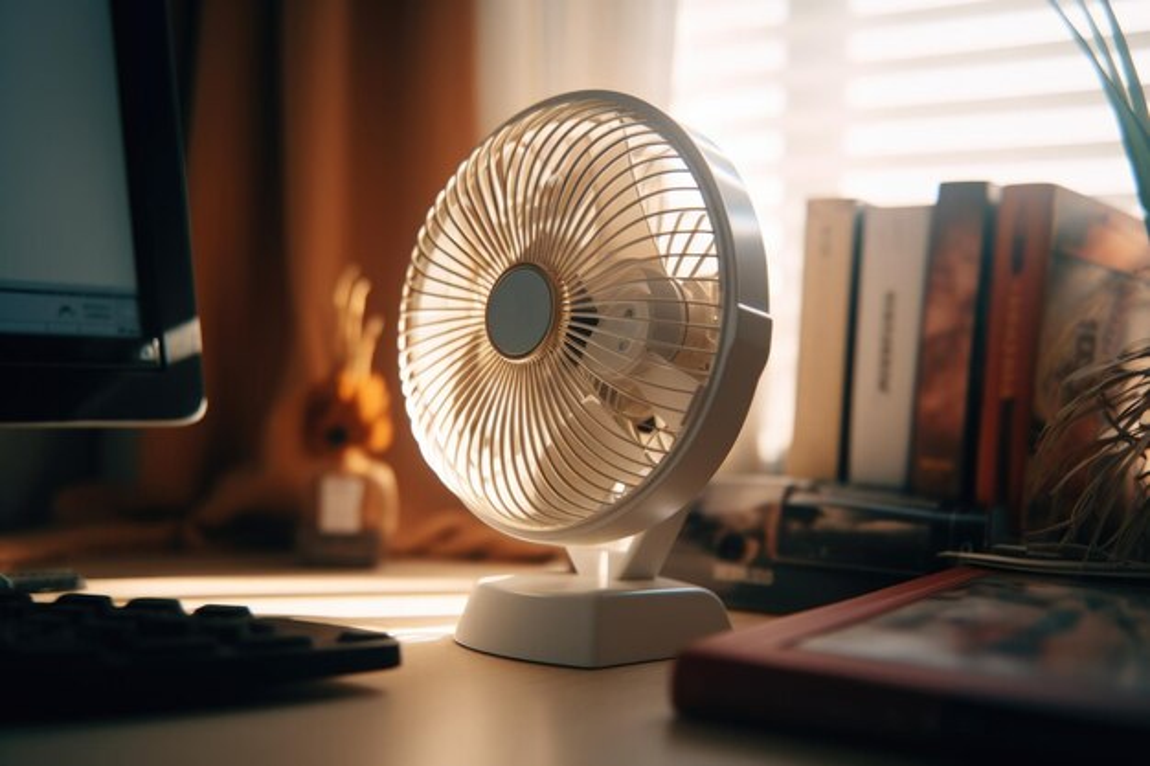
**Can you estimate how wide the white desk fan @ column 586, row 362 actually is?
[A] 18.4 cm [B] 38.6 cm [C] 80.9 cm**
[A]

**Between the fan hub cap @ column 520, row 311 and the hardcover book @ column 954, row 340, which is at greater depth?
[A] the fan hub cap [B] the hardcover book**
[B]

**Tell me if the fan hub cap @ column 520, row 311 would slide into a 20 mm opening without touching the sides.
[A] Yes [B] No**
[B]

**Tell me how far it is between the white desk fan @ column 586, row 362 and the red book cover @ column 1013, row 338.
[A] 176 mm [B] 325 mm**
[B]

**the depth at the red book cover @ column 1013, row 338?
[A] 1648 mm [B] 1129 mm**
[B]

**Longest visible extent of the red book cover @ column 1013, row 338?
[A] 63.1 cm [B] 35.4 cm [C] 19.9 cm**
[C]

